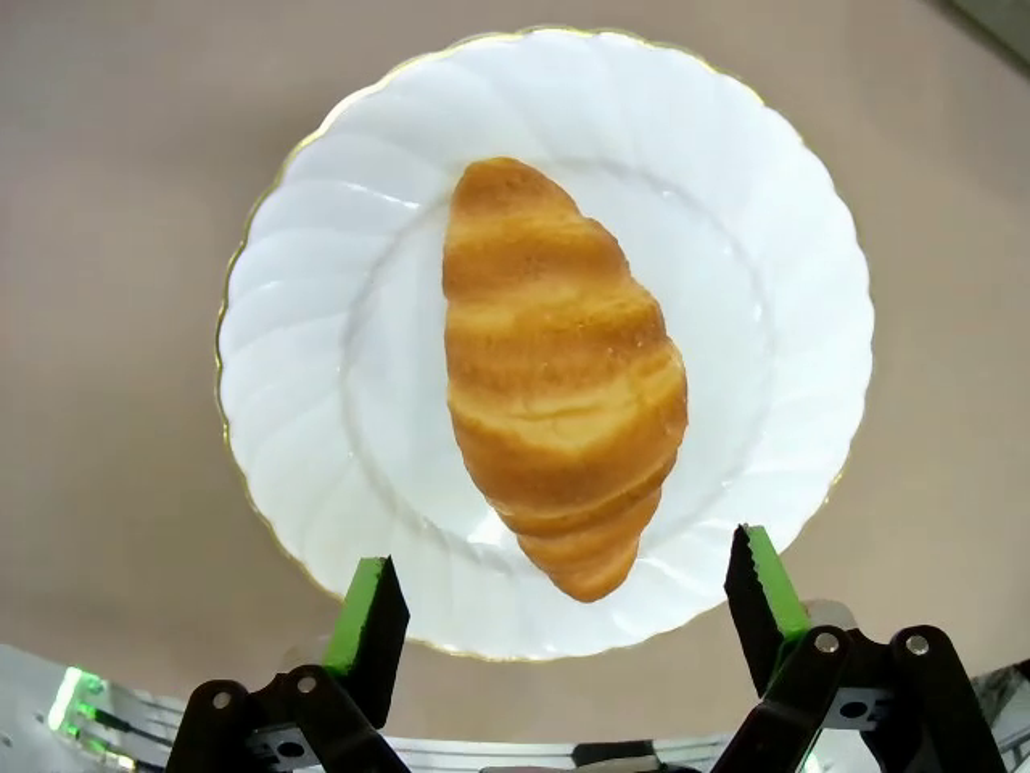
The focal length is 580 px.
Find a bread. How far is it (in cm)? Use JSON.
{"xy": [556, 376], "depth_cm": 14.5}
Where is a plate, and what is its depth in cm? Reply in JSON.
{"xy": [308, 371], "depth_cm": 17.2}
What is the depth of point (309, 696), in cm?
9.0
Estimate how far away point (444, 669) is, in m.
0.25
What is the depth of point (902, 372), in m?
0.21
